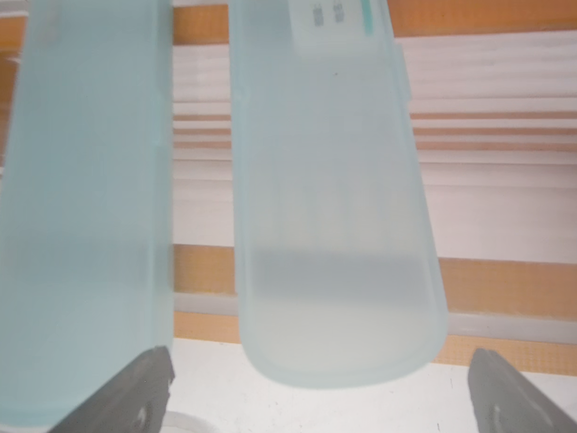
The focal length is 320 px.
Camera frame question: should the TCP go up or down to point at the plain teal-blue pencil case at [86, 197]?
Nudge it up.
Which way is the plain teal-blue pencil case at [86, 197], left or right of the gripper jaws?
The plain teal-blue pencil case at [86, 197]? left.
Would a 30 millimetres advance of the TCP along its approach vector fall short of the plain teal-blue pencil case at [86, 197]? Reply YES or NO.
YES
